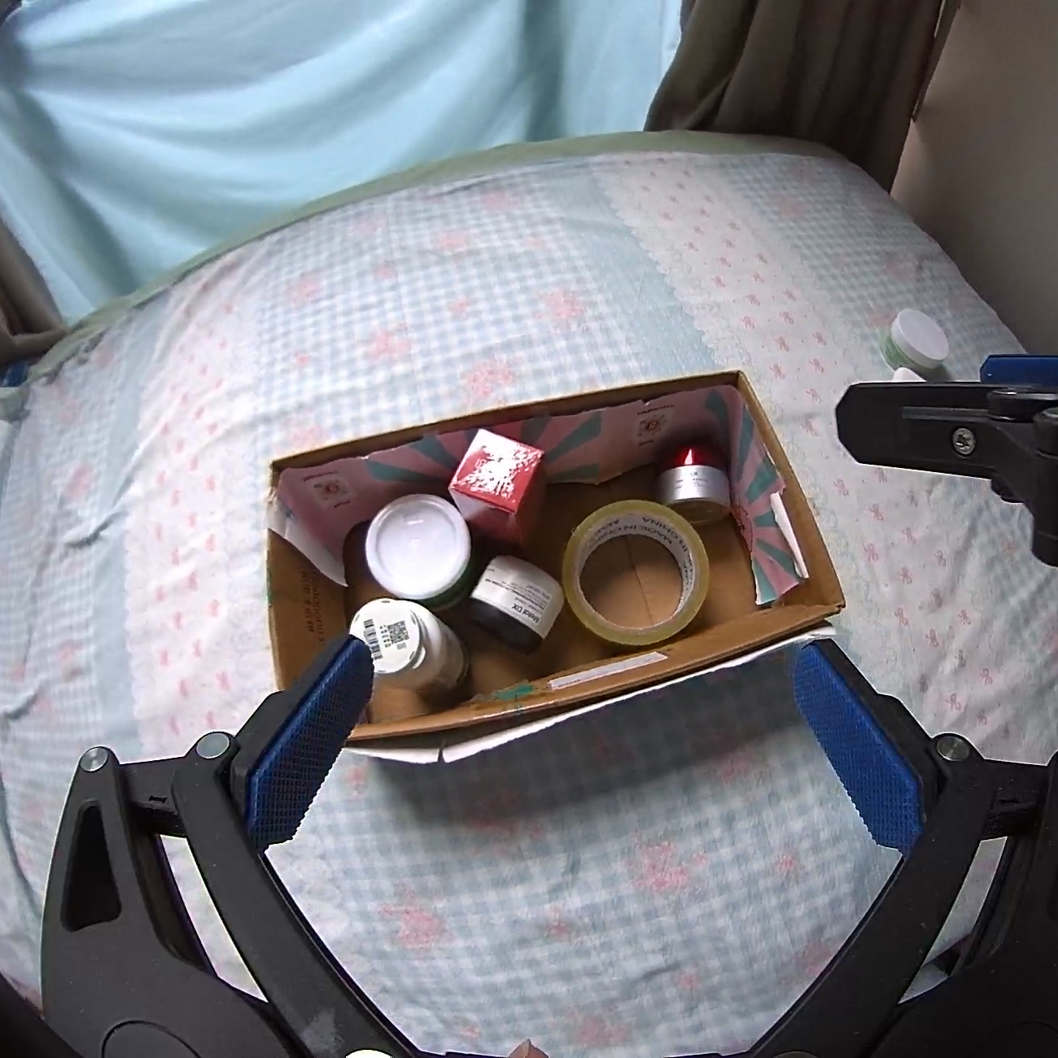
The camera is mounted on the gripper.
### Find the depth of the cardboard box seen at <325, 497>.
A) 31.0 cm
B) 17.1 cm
A) 31.0 cm

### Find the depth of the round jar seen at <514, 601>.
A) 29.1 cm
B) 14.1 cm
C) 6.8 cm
A) 29.1 cm

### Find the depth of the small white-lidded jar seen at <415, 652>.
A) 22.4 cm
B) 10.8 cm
A) 22.4 cm

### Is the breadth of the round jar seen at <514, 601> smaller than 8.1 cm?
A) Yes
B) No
A) Yes

